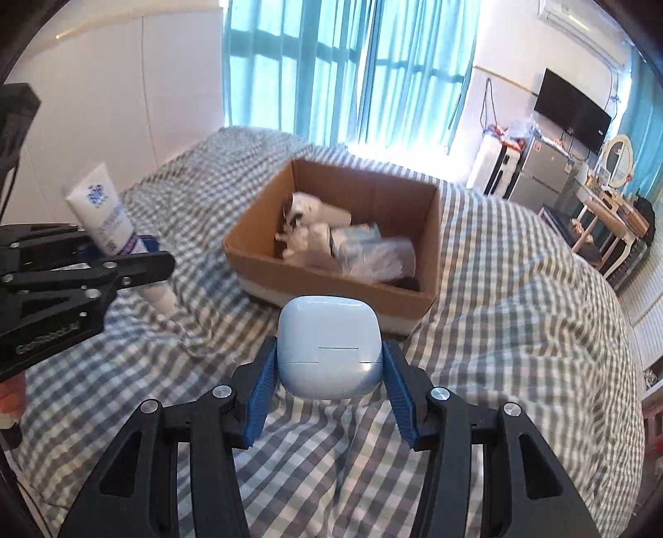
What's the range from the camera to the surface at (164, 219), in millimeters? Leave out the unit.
409
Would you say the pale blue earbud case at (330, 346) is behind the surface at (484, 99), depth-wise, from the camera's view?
nope
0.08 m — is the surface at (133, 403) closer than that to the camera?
nope
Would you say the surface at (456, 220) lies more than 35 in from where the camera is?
nope
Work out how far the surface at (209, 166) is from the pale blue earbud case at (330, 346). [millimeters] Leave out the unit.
548
